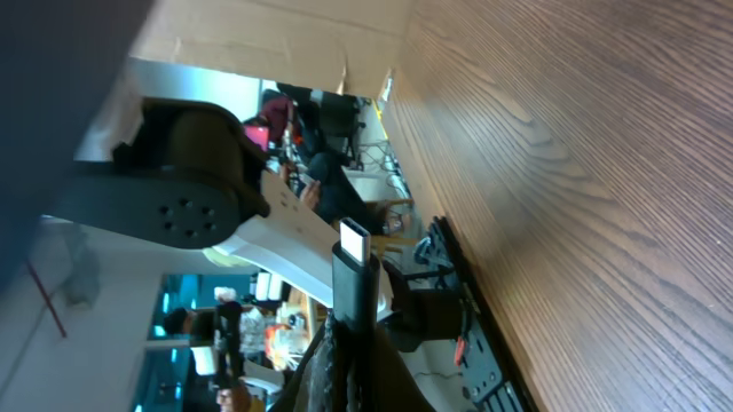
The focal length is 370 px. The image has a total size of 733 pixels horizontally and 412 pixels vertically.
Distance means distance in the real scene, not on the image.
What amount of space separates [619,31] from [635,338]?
25.8 cm

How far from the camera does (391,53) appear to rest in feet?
2.708

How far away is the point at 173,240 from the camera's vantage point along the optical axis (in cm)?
24.2

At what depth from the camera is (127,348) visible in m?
4.163

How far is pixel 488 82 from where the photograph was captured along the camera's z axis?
49.6cm

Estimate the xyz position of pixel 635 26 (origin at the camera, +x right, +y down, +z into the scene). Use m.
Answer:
(0.227, -0.149, 0.307)

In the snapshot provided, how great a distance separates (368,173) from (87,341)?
11.775ft

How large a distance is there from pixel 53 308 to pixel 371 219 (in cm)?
399.3

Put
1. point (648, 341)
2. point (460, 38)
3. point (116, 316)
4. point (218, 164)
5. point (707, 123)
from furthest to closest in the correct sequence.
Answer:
point (116, 316) > point (460, 38) > point (648, 341) > point (707, 123) > point (218, 164)

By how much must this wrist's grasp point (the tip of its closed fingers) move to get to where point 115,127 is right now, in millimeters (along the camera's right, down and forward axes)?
(-139, -78, 111)

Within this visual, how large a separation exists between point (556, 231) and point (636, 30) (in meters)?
0.187

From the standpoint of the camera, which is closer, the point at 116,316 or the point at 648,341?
the point at 648,341

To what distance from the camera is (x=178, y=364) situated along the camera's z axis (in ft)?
14.036

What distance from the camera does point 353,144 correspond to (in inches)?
141.66

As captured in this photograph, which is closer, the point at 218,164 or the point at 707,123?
the point at 218,164

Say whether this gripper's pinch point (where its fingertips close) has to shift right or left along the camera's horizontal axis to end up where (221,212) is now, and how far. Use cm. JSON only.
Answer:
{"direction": "left", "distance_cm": 8.9}

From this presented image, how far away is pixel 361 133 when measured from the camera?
141.68 inches

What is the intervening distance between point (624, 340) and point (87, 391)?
16.179 ft

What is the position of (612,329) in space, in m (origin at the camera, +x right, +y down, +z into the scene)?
(0.206, 0.103, 0.305)

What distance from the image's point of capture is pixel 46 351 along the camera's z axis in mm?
3761

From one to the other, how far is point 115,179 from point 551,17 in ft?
1.425

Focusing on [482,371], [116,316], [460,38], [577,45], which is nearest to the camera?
[577,45]

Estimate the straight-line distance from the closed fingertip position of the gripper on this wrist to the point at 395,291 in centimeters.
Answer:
32.0

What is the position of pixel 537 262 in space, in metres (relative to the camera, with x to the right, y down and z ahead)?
(0.184, 0.061, 0.389)

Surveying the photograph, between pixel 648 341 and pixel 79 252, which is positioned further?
pixel 79 252

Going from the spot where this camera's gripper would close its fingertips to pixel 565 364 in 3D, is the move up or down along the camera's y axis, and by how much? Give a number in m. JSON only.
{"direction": "down", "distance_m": 0.115}

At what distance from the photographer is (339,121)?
11.562 ft
